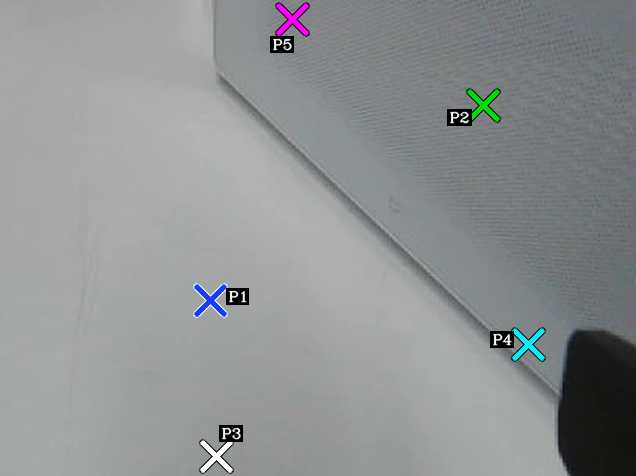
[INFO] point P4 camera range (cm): 40.2
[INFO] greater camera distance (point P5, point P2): point P5
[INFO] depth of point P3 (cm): 37.1
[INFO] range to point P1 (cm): 42.5
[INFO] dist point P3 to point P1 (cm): 8.9
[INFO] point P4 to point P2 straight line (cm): 13.0
